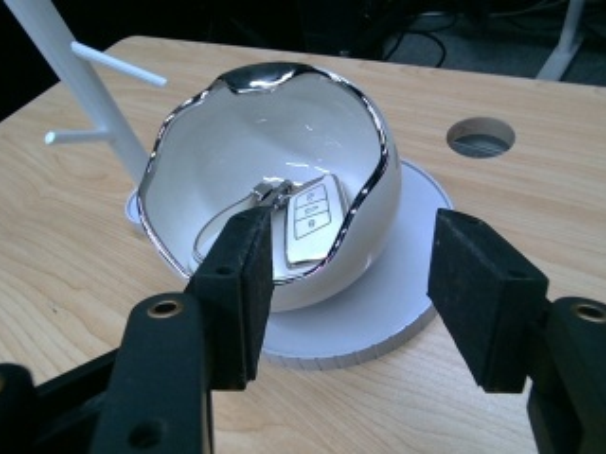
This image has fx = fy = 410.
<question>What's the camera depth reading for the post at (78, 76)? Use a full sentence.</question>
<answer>The z-distance from the camera to the post at (78, 76) is 24.8 centimeters.</answer>
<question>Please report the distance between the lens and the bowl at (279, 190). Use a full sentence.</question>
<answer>From where the picture was taken, the bowl at (279, 190) is about 26.9 centimeters away.</answer>
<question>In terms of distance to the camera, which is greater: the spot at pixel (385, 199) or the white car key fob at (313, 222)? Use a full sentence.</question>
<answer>Of the spot at pixel (385, 199) and the white car key fob at (313, 222), the one sitting further away is the white car key fob at (313, 222).</answer>
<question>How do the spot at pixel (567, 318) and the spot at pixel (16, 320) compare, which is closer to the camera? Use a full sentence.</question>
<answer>Comparing the spot at pixel (567, 318) with the spot at pixel (16, 320), the nearer to the camera is the spot at pixel (567, 318).</answer>
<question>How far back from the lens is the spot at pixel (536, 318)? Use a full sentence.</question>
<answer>The spot at pixel (536, 318) is at a depth of 7.2 centimeters.</answer>
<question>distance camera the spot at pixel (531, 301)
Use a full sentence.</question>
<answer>The spot at pixel (531, 301) is at a depth of 7.1 centimeters.</answer>
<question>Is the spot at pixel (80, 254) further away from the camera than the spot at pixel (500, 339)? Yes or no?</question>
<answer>Yes</answer>
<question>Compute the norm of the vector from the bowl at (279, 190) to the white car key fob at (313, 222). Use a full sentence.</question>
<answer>The straight-line distance between the bowl at (279, 190) and the white car key fob at (313, 222) is 4.0 centimeters.</answer>
